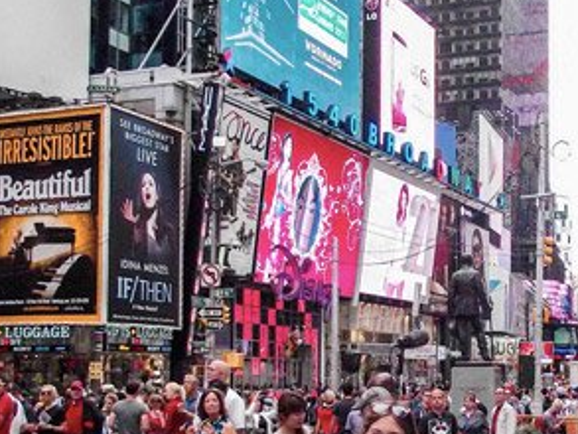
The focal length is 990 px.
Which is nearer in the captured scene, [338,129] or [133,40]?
[338,129]

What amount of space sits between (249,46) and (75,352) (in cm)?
1575

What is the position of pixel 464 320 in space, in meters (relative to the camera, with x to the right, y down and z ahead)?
(5.55, 3.26, 30.82)

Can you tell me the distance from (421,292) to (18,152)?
112ft

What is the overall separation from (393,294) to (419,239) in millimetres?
5011

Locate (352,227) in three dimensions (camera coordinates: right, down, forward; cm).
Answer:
(349, 60, 5450)

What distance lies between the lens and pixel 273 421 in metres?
19.5

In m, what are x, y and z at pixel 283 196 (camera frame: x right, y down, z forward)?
(-0.21, -0.93, 47.21)

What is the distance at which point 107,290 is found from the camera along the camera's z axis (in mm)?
34790

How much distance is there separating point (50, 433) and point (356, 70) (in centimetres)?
4317

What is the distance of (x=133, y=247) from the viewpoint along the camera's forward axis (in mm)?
36228

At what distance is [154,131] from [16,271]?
23.1ft

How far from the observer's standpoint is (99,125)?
35.4 meters

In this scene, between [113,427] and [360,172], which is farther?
[360,172]

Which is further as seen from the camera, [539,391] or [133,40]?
[133,40]

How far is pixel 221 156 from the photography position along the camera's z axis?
141 feet

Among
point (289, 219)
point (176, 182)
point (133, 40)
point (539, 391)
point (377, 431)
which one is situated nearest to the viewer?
point (377, 431)

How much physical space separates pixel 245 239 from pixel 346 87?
14599 mm

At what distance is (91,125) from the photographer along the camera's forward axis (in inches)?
1401

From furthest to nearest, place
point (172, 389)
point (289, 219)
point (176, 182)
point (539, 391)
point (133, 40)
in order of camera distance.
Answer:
1. point (133, 40)
2. point (289, 219)
3. point (176, 182)
4. point (539, 391)
5. point (172, 389)

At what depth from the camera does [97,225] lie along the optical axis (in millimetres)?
34998

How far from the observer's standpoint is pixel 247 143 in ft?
145

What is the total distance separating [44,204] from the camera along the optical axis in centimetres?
3574
